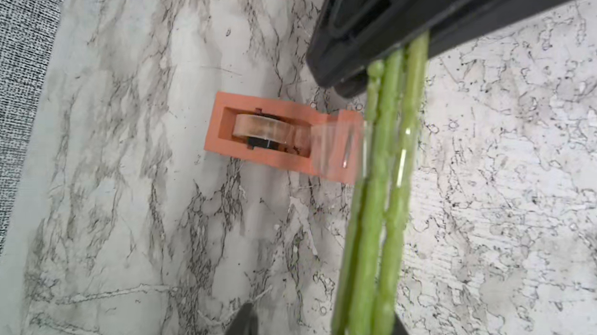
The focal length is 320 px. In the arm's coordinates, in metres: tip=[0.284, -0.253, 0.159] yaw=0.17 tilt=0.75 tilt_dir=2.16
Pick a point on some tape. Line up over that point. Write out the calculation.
Tape: at (267, 127)
Spot straight below the gripper: (381, 253)
Error right in the image ≈ -0.062 m
Error up in the image ≈ 0.079 m
Image right, in the arm's axes = (cos(yaw), sin(yaw)) = (cos(0.17), sin(0.17)) = (0.986, 0.169)
Image up, in the arm's axes = (-sin(yaw), cos(yaw)) = (-0.169, 0.986)
Move = error right * image right + error up * image up = -0.062 * (0.986, 0.169) + 0.079 * (-0.169, 0.986) = (-0.074, 0.067) m
Target = tip + move = (0.284, -0.253) + (-0.074, 0.067) = (0.210, -0.186) m
Length of the move = sqrt((-0.074)^2 + 0.067^2) = 0.100 m
Already lined up (within 0.02 m)? 0.100 >= 0.02, so no
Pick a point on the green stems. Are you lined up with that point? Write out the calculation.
Green stems: at (377, 201)
Spot straight below the gripper: (381, 253)
Error right in the image ≈ 0.025 m
Error up in the image ≈ 0.032 m
Image right, in the arm's axes = (cos(yaw), sin(yaw)) = (cos(0.17), sin(0.17)) = (0.986, 0.169)
Image up, in the arm's axes = (-sin(yaw), cos(yaw)) = (-0.169, 0.986)
Move = error right * image right + error up * image up = 0.025 * (0.986, 0.169) + 0.032 * (-0.169, 0.986) = (0.019, 0.036) m
Target = tip + move = (0.284, -0.253) + (0.019, 0.036) = (0.303, -0.217) m
Length of the move = sqrt(0.019^2 + 0.036^2) = 0.041 m
Lined up (within 0.02 m)? 0.041 >= 0.02, so no
